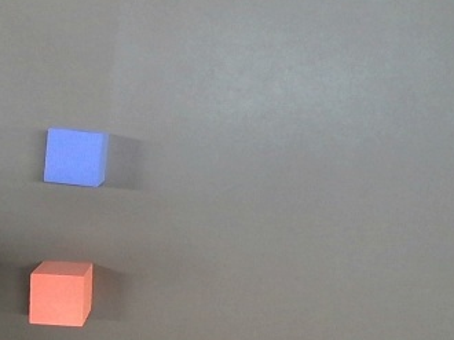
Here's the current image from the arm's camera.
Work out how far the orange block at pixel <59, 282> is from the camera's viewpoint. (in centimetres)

61.4

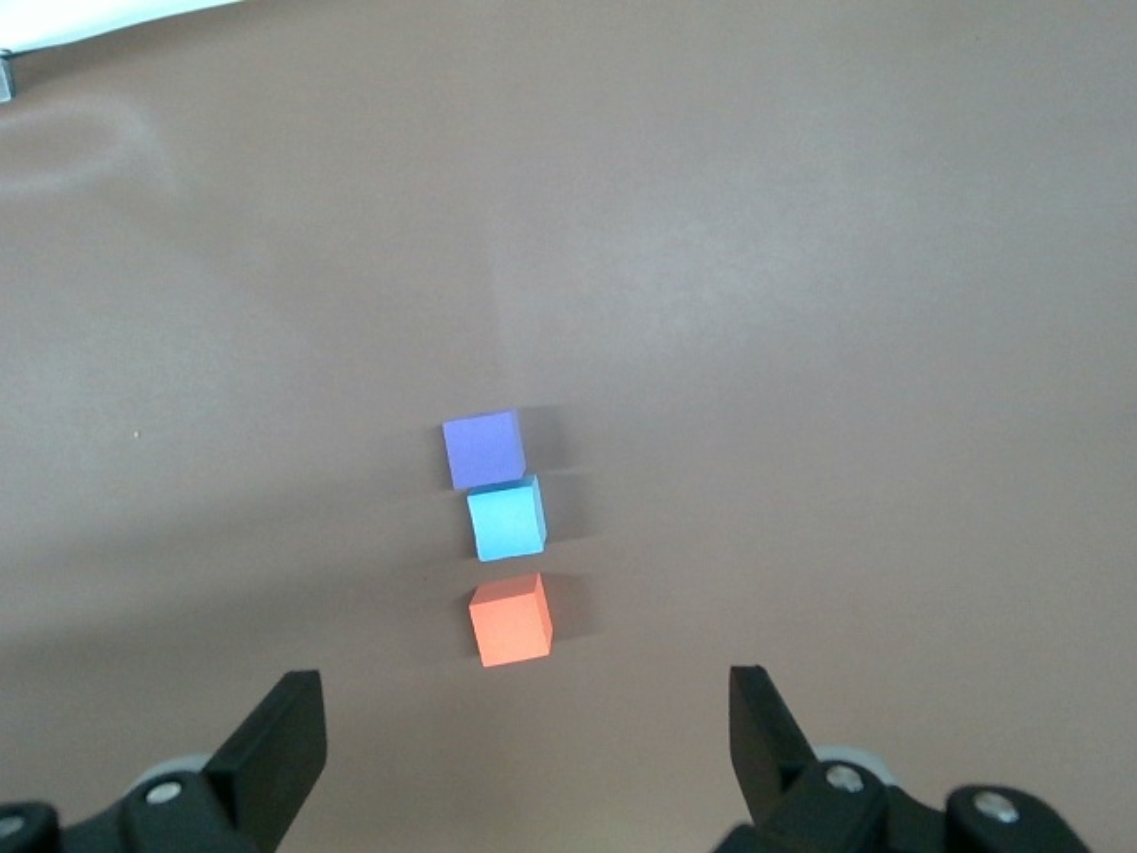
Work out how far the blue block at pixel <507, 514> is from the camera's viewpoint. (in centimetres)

61.1

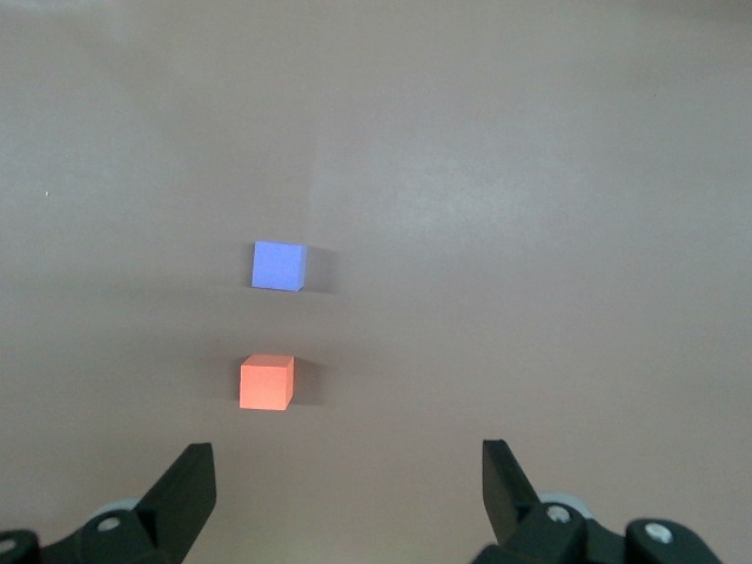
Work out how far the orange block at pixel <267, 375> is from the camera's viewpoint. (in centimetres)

61.5

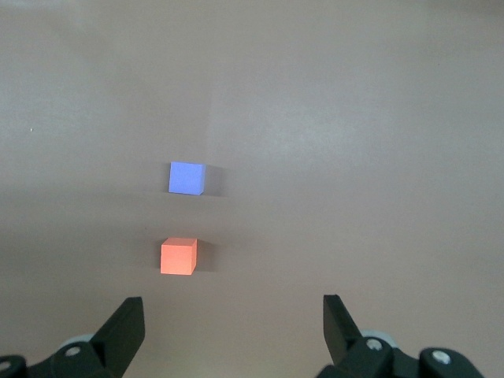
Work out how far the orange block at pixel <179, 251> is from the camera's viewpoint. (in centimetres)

61.5

